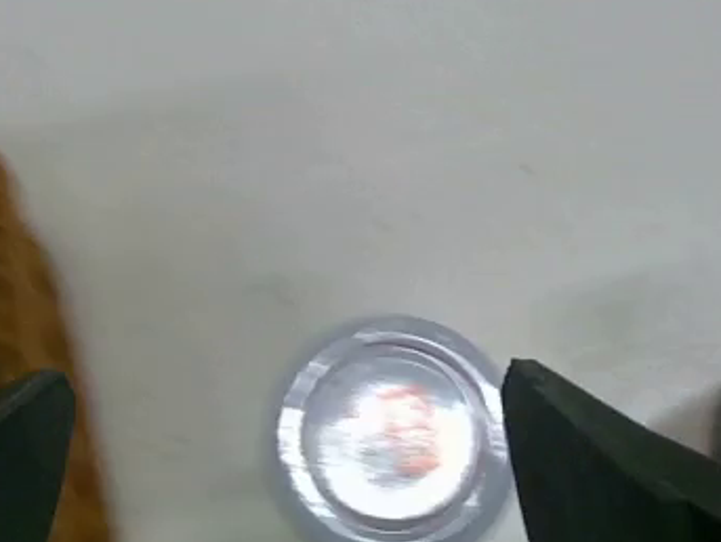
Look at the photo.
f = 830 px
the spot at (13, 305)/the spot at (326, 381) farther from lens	spot at (13, 305)
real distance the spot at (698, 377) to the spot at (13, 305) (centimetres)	23
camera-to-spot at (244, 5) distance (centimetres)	36
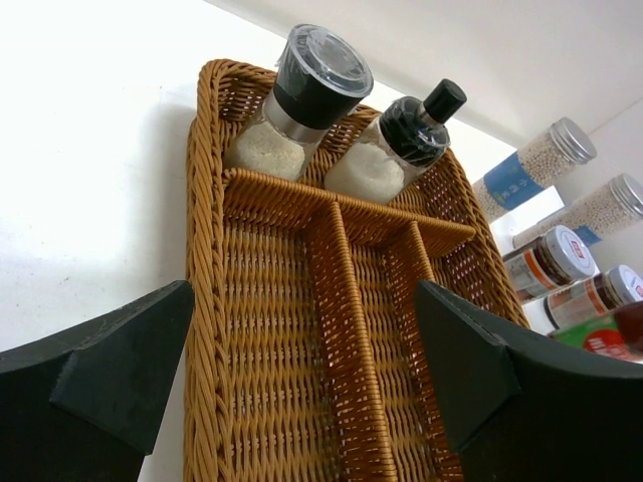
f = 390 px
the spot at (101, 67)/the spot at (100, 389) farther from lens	spot at (101, 67)
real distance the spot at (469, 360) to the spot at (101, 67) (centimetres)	37
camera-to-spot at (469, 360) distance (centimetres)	9
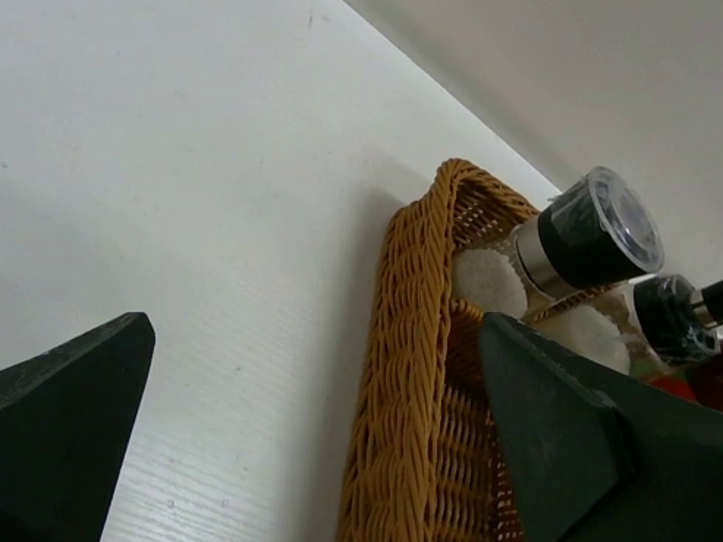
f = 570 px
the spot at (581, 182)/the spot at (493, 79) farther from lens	spot at (493, 79)
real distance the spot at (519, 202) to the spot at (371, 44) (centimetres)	21
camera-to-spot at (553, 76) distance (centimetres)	57
